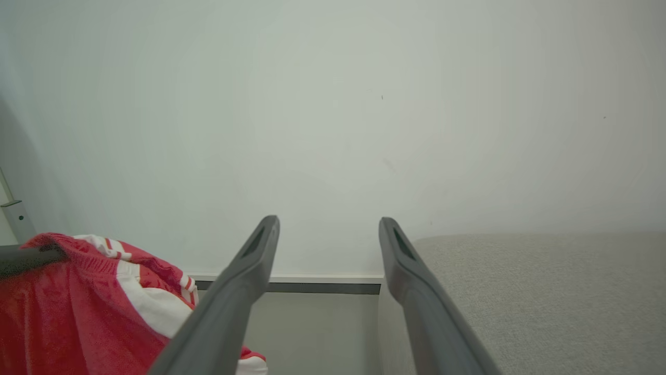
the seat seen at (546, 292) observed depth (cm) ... 30.6
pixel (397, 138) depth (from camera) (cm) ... 64.7
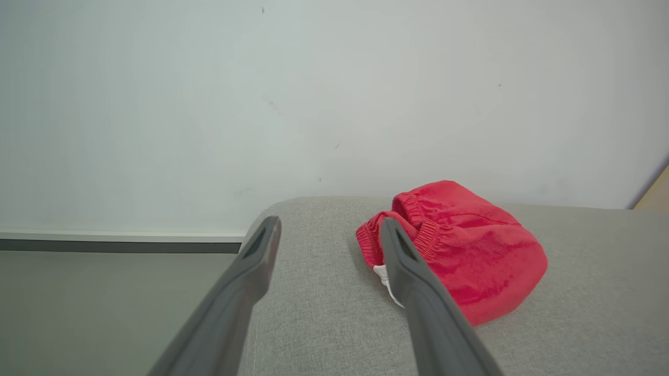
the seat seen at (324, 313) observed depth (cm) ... 23.3
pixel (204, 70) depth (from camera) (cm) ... 48.9
